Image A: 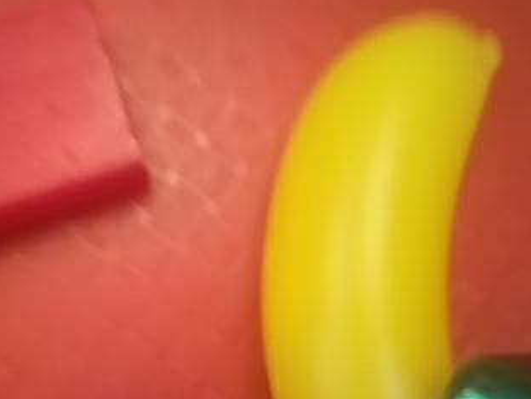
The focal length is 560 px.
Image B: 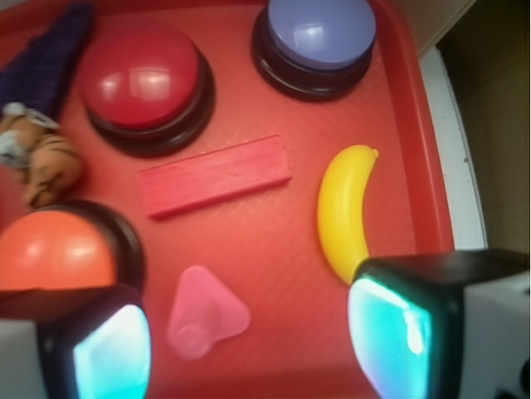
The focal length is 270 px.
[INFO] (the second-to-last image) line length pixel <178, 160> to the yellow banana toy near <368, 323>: 0.044 m
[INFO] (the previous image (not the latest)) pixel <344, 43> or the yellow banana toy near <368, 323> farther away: pixel <344, 43>
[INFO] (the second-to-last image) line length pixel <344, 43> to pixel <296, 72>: 0.011 m
